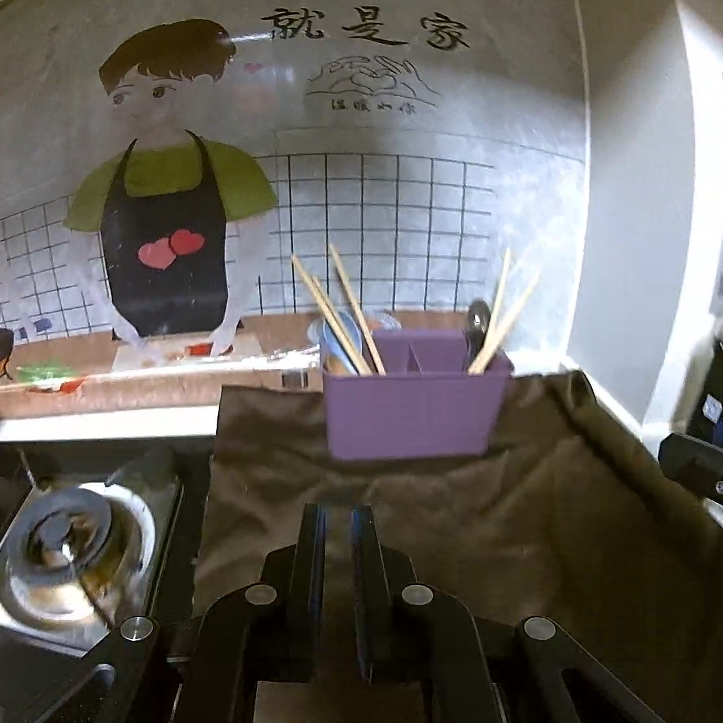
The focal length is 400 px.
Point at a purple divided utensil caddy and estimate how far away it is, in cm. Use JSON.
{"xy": [427, 407], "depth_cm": 37.8}
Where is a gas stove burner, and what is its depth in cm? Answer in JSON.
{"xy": [62, 535], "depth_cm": 27.5}
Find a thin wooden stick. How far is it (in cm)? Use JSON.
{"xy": [377, 360], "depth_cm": 41.4}
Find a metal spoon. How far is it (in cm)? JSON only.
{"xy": [478, 315], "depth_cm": 41.5}
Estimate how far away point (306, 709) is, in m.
0.20
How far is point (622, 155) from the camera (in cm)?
31.0
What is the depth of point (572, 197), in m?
0.41
